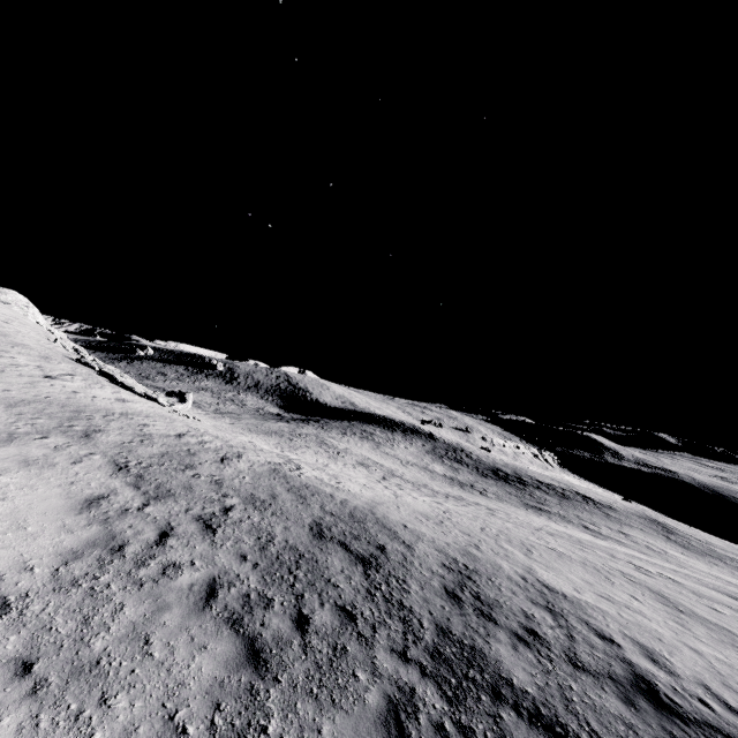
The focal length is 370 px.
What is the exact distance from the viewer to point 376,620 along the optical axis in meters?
7.73

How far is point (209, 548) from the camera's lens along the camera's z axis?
8.68 metres

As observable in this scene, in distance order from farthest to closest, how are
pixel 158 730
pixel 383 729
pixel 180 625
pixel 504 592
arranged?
pixel 504 592
pixel 180 625
pixel 383 729
pixel 158 730

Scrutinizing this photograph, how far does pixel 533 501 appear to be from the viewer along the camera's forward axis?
49.8 metres

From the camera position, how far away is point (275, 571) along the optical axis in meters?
8.52

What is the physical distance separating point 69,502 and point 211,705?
6223 mm

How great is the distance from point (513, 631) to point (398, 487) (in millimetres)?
21250

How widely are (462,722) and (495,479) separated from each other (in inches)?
2284

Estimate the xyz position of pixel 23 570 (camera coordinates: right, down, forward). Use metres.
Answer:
(-6.07, 3.54, 6.48)

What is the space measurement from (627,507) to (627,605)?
5909 cm

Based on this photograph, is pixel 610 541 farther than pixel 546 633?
Yes

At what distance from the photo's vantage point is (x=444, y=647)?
7457 mm

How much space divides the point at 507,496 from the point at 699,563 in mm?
19508

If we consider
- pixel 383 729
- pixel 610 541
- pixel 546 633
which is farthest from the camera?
pixel 610 541

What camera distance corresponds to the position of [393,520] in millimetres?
13250

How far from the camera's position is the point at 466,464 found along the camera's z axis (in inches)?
2628

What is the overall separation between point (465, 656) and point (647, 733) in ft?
10.4

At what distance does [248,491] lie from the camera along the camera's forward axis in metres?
12.4

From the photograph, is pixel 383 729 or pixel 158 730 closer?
pixel 158 730

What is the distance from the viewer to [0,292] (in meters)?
45.7

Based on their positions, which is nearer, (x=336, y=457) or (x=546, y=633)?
(x=546, y=633)

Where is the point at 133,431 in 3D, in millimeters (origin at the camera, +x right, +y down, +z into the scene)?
(-9336, 2488, 14609)

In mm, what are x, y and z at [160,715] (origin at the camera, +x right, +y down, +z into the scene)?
(-2763, 4600, 4898)
